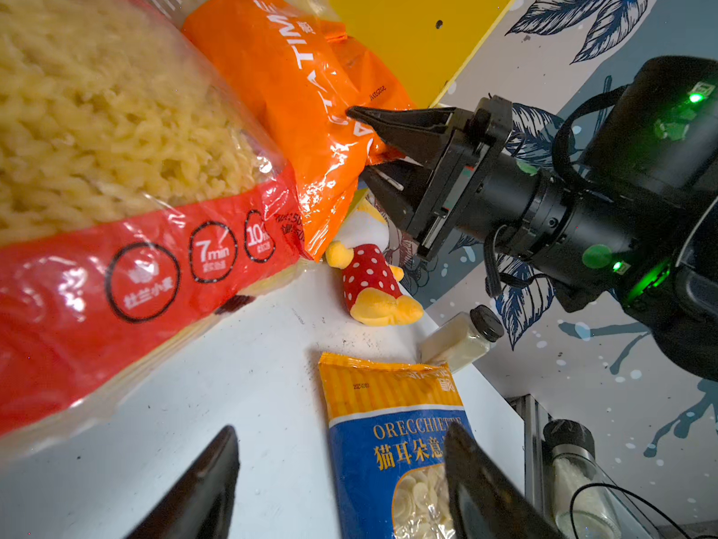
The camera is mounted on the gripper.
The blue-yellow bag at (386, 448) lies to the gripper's right.
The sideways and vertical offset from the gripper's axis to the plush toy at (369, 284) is 1.5 inches right and 3.6 inches down.
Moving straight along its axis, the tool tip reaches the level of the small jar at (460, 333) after 9.1 inches.
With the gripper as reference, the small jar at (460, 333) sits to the right.
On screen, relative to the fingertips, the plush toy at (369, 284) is higher.
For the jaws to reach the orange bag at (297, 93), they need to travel 0.9 inches left, 3.6 inches up and 5.8 inches forward.
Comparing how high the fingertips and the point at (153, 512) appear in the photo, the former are higher.
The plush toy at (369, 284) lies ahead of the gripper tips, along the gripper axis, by 9.6 inches.
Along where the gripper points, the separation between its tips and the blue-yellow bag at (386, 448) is 4.0 inches.
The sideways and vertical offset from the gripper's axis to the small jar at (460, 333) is 6.0 inches right and 5.9 inches down.
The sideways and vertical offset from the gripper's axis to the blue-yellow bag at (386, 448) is 1.7 inches right and 6.3 inches down.
